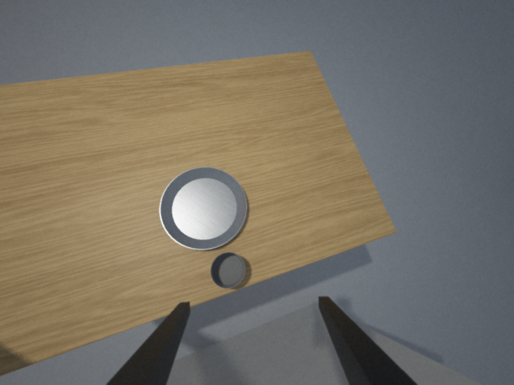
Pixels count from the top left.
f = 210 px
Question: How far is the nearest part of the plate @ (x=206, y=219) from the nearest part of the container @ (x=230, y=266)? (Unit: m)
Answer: around 0.016 m

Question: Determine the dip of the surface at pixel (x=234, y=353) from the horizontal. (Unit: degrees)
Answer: around 90°

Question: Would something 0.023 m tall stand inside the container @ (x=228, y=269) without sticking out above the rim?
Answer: yes

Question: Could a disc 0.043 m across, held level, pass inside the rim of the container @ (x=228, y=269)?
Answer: yes

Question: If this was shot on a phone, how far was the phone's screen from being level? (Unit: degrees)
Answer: around 19°

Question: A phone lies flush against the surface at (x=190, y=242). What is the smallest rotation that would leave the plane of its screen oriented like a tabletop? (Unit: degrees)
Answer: around 37°

